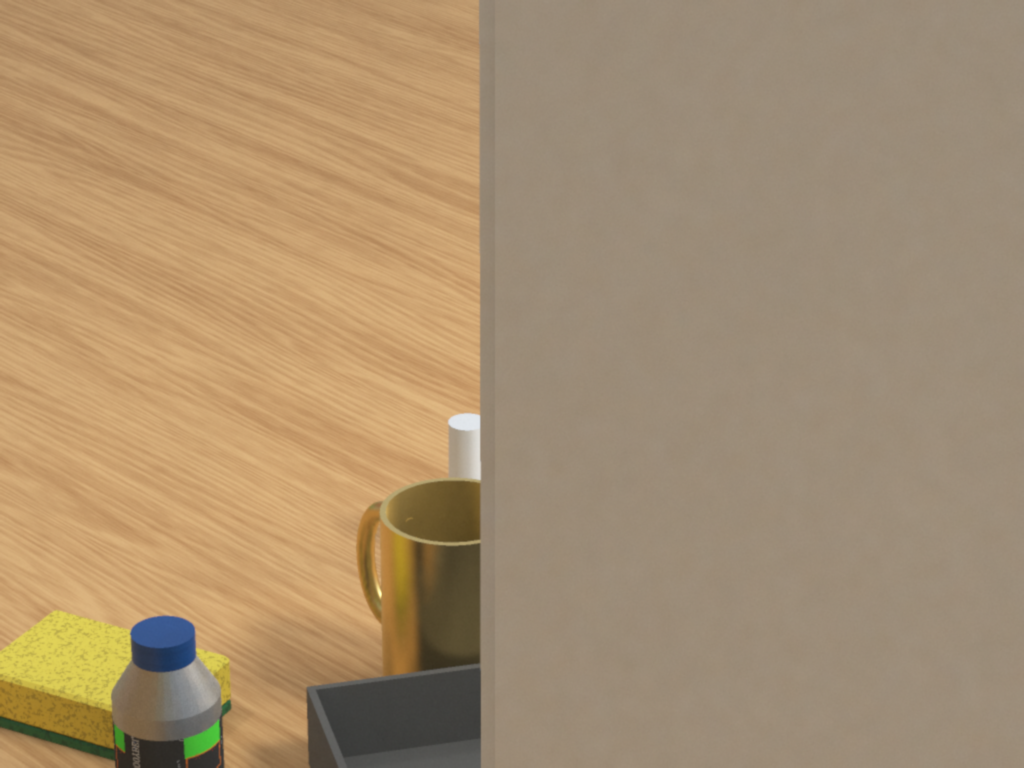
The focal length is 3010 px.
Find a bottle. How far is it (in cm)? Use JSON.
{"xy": [166, 701], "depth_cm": 138.8}
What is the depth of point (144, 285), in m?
2.033
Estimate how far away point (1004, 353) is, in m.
0.927
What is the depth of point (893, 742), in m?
0.995
